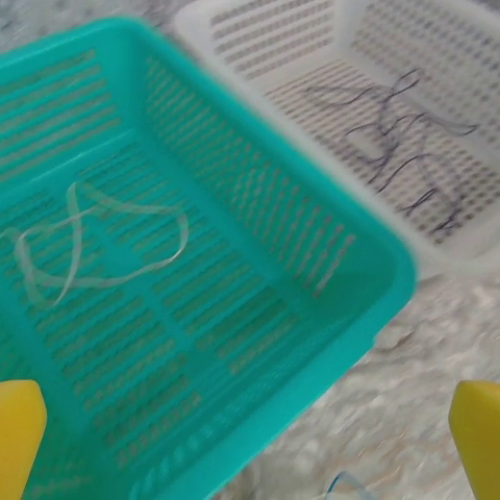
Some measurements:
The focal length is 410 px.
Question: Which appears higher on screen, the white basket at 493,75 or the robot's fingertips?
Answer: In the picture, the white basket at 493,75 appears higher than the robot's fingertips.

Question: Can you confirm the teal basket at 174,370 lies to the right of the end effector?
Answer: no

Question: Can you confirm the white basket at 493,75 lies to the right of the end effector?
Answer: yes

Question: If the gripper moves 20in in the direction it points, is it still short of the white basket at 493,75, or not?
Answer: no

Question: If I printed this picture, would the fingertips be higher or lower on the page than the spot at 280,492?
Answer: In the picture, the fingertips appear higher than the spot at 280,492.

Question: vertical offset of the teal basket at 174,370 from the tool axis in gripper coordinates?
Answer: The gripper's vertical error to the teal basket at 174,370, expressed in its own frame, is 142mm down.

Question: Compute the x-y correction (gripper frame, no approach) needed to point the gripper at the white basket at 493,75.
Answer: It's 242mm to the right and 56mm up in the gripper's frame.

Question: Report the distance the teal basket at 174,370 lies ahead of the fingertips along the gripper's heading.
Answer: Estimated 169mm.

